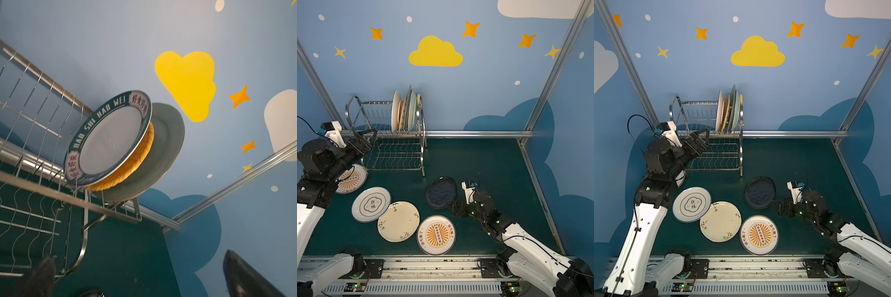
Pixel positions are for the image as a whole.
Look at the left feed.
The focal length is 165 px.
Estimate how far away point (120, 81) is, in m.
0.43
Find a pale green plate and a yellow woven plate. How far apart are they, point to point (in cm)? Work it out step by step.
Pale green plate: pixel (170, 143), depth ≈ 28.6 cm
Yellow woven plate: pixel (144, 151), depth ≈ 26.9 cm
Offset across the image ≈ 4.8 cm
Depth offset = 28.6 - 26.9 = 1.7 cm
Straight-line distance = √(offset across the image² + depth offset²) = √(4.8² + 1.7²) = 5.1 cm
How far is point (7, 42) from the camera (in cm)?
34.1
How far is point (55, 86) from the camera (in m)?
0.36
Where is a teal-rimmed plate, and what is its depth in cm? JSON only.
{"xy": [109, 138], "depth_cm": 31.8}
